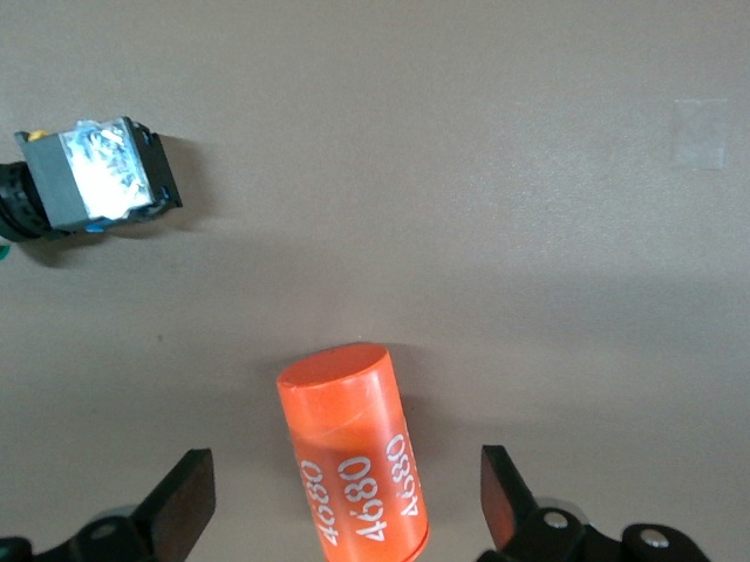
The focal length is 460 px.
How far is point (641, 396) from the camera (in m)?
0.210
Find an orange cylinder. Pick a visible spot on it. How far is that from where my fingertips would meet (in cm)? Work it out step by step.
Where the fingertips would meet: at (350, 457), depth ≈ 16.4 cm
Orange cylinder: at (340, 395), depth ≈ 16.4 cm
Forward = object depth − fingertip depth = 16.4 − 16.4 = 0.0 cm
Right of the fingertips ≈ -0.4 cm
Down from the fingertips ≈ -2.3 cm
Distance = √(forward² + right² + down²) = √(0.0² + (-0.4)² + (-2.3)²) = 2.3 cm
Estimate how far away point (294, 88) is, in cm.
18.8
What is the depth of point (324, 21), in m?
0.185
